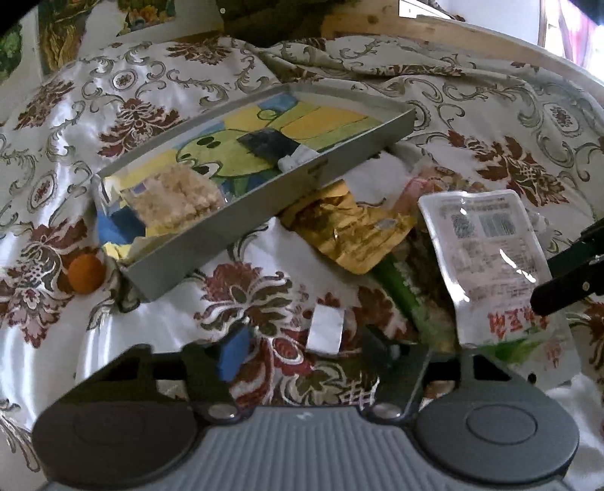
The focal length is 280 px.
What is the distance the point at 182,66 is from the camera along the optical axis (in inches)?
17.91

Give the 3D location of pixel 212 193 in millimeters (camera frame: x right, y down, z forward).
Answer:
(-81, -60, 231)

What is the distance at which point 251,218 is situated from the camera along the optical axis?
20.9 centimetres

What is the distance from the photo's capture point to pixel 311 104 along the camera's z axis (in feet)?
1.347

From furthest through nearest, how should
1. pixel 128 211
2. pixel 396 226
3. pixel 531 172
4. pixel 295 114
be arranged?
pixel 295 114 > pixel 531 172 > pixel 128 211 > pixel 396 226

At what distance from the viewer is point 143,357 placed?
0.079 meters

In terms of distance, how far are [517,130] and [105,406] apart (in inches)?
20.10

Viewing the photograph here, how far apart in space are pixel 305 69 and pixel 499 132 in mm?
423

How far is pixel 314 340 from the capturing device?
0.531 ft

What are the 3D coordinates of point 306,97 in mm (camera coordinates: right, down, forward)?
(1, -276, 413)

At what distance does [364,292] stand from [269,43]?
0.807 metres

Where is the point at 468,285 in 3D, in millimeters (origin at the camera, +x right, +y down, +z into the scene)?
(103, 15, 157)

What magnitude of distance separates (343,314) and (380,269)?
43 millimetres

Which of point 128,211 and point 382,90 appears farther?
point 382,90

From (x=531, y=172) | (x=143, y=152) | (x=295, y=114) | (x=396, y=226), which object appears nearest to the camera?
(x=396, y=226)

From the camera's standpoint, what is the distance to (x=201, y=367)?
79 mm

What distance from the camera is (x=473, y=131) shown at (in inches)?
13.12

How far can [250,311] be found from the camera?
17.5 cm

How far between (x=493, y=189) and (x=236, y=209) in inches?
10.32

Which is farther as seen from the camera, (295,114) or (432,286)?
(295,114)

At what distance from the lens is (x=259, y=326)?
168 mm

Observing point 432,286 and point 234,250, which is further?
point 234,250

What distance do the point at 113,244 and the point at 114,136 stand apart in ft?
1.087
